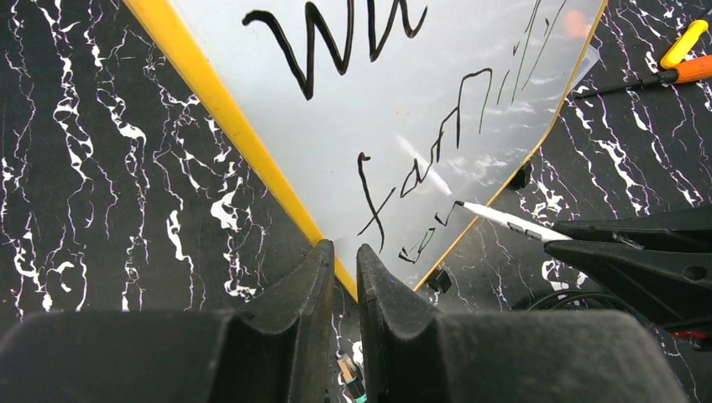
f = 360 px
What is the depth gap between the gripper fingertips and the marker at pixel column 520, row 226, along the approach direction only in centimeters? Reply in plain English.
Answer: Roughly 7.0 centimeters ahead of the tips.
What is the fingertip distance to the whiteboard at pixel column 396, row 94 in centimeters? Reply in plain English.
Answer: roughly 6.4 centimeters
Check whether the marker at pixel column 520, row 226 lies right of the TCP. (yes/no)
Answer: Yes.
